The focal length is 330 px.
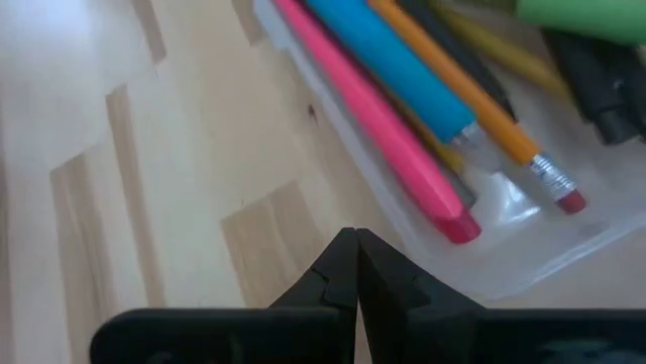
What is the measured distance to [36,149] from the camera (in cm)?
18.6

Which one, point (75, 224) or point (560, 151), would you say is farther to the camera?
point (75, 224)

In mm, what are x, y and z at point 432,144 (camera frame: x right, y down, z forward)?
(39, -15, 117)

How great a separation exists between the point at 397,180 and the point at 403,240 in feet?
0.072

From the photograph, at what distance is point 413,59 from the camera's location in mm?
114

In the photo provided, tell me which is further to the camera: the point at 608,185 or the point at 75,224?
the point at 75,224

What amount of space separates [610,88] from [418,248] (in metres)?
0.077

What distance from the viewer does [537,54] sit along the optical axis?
0.119m

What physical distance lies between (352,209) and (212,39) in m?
0.117

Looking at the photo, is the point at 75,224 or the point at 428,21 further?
the point at 75,224

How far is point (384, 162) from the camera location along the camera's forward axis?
0.126 metres

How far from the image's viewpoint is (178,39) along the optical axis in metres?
0.175

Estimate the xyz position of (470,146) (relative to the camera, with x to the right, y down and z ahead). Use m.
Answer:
(0.050, -0.014, 0.112)

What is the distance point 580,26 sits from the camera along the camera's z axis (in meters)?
0.102

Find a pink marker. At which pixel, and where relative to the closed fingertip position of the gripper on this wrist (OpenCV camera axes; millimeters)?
(379, 121), offset (9, -41, 7)

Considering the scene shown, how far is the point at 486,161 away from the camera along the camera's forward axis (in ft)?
0.375

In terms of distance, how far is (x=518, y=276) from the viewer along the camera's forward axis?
0.104m

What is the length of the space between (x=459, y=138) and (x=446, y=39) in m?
0.037
